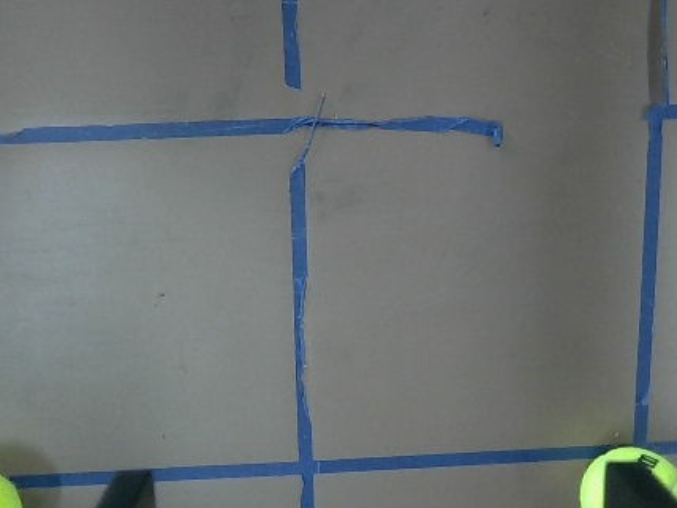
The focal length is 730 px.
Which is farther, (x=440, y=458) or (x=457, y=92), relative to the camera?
(x=440, y=458)

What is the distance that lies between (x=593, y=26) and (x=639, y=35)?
31 millimetres

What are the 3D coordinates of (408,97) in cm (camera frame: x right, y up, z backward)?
(4.5, 10.1, -47.0)

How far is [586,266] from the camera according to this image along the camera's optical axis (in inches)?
19.76

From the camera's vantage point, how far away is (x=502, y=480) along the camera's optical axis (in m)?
0.532

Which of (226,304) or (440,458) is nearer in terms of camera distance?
(226,304)

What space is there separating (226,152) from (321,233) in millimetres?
81

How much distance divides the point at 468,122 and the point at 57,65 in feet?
0.867

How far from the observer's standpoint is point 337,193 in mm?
480

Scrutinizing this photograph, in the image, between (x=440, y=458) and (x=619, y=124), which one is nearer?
(x=619, y=124)

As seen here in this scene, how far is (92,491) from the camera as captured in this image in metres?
0.513

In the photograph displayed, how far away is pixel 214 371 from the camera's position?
0.501 metres

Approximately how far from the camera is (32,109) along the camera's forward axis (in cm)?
45.6

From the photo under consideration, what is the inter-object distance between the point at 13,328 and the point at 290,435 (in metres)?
0.200

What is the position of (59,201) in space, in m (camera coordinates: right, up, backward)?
(-0.181, 0.034, -0.469)

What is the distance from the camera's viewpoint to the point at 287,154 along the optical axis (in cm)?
47.3

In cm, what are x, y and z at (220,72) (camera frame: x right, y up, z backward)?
(-7.5, 11.5, -45.9)

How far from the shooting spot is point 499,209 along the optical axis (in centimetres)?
49.0

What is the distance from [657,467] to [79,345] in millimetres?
389

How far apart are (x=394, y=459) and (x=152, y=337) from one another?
0.618ft

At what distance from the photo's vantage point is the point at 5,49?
447 millimetres
